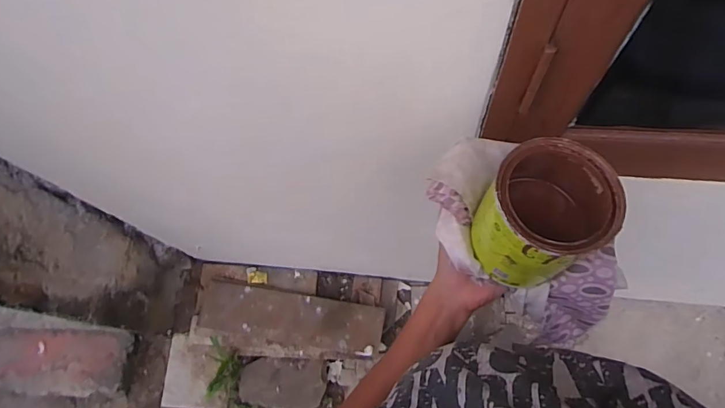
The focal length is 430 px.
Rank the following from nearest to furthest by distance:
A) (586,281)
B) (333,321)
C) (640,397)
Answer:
(640,397), (586,281), (333,321)

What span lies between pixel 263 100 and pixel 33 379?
3.719ft

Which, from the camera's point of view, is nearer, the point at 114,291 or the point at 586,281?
the point at 586,281

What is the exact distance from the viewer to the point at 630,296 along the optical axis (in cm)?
135.9

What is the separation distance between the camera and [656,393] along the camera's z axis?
26.8 centimetres

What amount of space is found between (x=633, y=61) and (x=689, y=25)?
17.6 centimetres

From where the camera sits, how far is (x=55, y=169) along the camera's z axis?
979 millimetres

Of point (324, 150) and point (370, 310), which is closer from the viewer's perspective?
point (370, 310)

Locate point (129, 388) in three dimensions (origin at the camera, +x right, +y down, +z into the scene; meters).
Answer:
(-0.754, 0.599, 1.451)

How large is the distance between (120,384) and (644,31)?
2072 mm

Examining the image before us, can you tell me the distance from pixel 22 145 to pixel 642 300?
1711 millimetres

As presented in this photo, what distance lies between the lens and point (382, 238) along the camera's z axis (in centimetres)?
176.9

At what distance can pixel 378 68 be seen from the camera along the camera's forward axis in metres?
1.53

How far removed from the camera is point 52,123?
96.0cm

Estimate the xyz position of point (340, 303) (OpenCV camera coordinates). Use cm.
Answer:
(-7.2, 33.1, 144.3)

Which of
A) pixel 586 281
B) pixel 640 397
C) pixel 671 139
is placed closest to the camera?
pixel 640 397

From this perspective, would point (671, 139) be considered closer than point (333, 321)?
Yes

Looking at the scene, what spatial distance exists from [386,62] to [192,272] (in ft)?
3.29

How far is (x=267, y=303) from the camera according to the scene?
1.48m

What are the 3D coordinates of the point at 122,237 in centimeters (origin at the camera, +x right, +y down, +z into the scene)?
(-64.5, 8.9, 120.3)

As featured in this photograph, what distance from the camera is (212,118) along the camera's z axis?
1.32 meters

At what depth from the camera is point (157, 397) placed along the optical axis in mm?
1457

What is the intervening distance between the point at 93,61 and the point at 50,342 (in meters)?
0.99
